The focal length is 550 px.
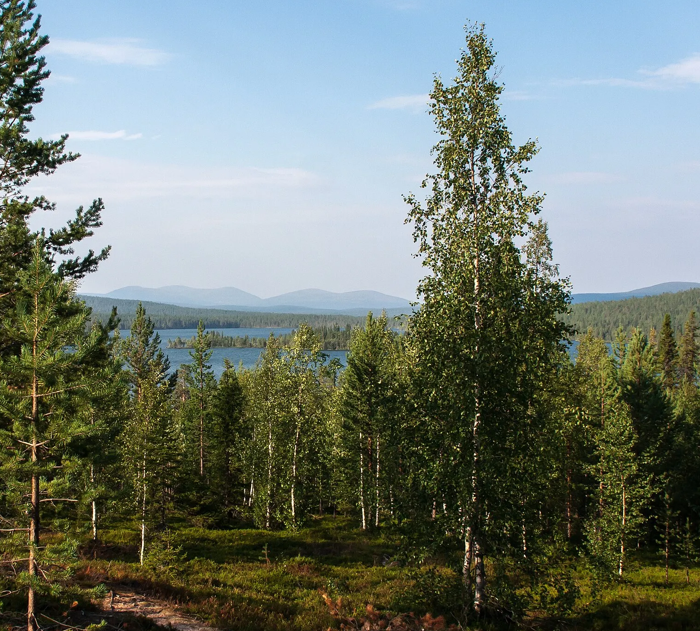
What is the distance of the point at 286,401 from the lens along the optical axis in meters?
36.6

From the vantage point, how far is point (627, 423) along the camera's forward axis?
2689cm

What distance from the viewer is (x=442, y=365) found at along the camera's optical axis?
15000 millimetres

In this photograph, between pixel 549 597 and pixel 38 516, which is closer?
pixel 38 516

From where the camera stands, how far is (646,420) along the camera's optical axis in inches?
1577

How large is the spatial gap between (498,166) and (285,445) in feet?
89.0

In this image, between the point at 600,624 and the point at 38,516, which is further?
the point at 600,624

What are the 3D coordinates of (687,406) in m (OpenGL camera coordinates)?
(31.83, -8.62, -51.73)

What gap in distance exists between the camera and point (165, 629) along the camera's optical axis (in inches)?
541

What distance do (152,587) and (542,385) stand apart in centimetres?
1415

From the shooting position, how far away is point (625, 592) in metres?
24.9

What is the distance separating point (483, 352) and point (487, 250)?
281cm

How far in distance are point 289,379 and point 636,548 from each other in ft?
86.9

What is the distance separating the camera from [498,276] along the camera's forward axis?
1475 cm

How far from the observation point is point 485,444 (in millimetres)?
14624

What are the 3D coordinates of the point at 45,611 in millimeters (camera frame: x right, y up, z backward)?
(-7133, -6954, -12594)

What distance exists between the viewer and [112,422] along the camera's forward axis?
1043 cm

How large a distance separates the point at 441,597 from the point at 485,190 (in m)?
11.6

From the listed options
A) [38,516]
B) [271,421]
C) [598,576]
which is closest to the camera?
[38,516]

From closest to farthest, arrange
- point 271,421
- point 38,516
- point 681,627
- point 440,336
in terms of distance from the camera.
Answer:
1. point 38,516
2. point 440,336
3. point 681,627
4. point 271,421

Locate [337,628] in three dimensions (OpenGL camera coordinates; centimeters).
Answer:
(-36, -910, -1563)

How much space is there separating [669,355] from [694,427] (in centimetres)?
3467

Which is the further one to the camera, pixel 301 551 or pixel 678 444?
pixel 678 444
